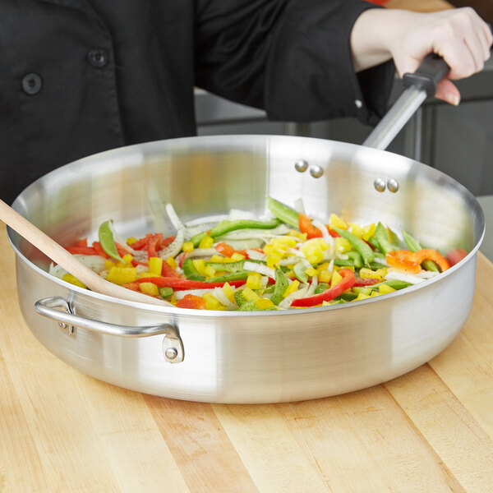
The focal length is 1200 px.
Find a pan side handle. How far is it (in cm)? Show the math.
Pixel: (113, 329)
Edge pixels: (34, 306), (182, 347)
Apparent size = √((182 - 34)² + (347 - 306)²) = 154 px
Real size ≈ 11.2 cm
Distance = focal length · real size / apparent size = 1200 · 11.2 / 154 = 87.3 cm
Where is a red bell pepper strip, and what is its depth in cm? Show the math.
Pixel: (186, 283)
Edge pixels: (136, 281), (244, 283)
Apparent size = √((244 - 136)² + (283 - 281)²) = 108 px
Real size ≈ 9.4 cm
Distance = focal length · real size / apparent size = 1200 · 9.4 / 108 = 104.4 cm
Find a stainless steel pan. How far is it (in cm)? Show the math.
Pixel: (248, 336)
Edge pixels: (18, 270), (475, 267)
Apparent size = √((475 - 18)² + (270 - 267)²) = 457 px
Real size ≈ 35.7 cm
Distance = focal length · real size / apparent size = 1200 · 35.7 / 457 = 93.7 cm
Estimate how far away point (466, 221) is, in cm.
104.8
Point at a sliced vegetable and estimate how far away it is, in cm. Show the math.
Pixel: (329, 292)
Edge pixels: (292, 306), (354, 277)
Apparent size = √((354 - 292)² + (306 - 277)²) = 68 px
Real size ≈ 5.7 cm
Distance = focal length · real size / apparent size = 1200 · 5.7 / 68 = 100.6 cm
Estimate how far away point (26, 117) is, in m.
1.341
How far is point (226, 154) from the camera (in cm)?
120.4
